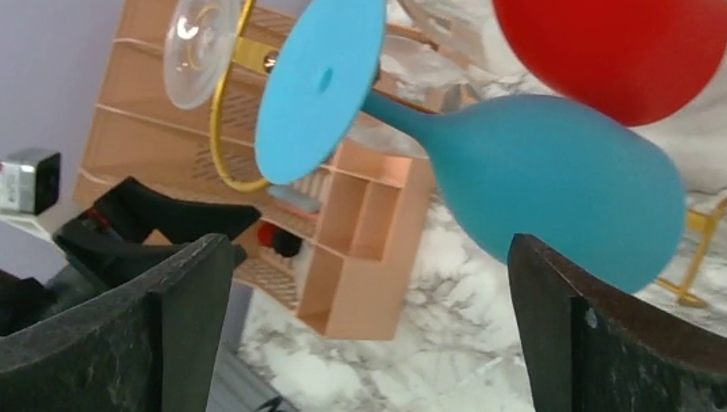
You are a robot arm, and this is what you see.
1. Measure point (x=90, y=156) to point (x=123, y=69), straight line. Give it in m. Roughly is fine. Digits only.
0.11
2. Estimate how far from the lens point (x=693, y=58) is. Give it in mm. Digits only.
242
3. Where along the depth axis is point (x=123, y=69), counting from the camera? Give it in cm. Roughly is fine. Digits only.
71
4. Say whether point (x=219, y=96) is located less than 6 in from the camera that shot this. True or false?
false
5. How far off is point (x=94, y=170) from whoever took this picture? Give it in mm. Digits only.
714
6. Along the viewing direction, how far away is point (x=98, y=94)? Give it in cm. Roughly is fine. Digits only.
77
